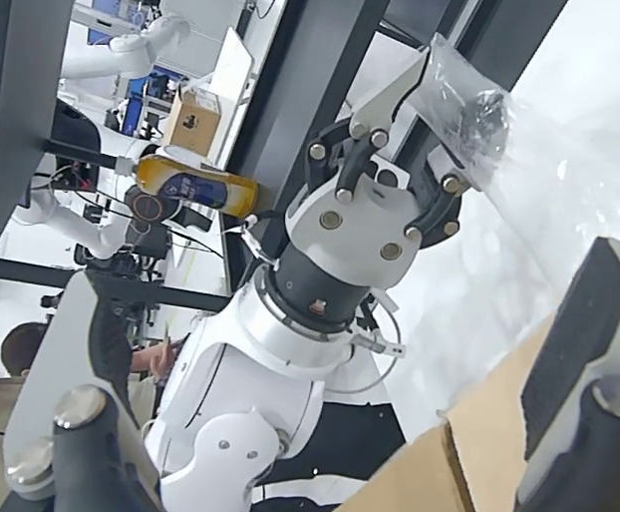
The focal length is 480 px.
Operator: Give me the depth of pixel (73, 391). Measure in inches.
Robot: 3.5 inches
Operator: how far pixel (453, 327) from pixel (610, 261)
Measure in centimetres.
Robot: 37.8 centimetres
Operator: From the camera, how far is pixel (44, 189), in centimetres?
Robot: 140.6 centimetres
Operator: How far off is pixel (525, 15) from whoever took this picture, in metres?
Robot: 0.746 metres
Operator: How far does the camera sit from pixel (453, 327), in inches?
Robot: 17.7 inches
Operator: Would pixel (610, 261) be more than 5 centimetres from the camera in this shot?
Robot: Yes
